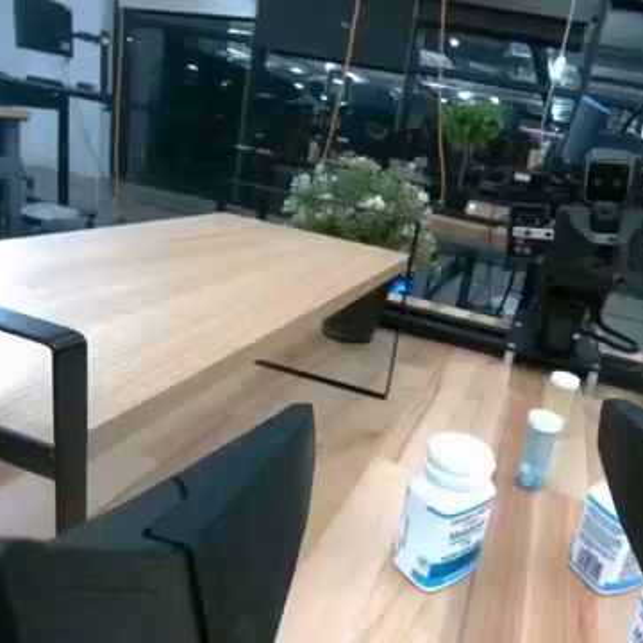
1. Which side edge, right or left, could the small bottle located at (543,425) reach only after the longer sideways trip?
left
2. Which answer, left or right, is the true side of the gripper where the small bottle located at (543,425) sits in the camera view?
right
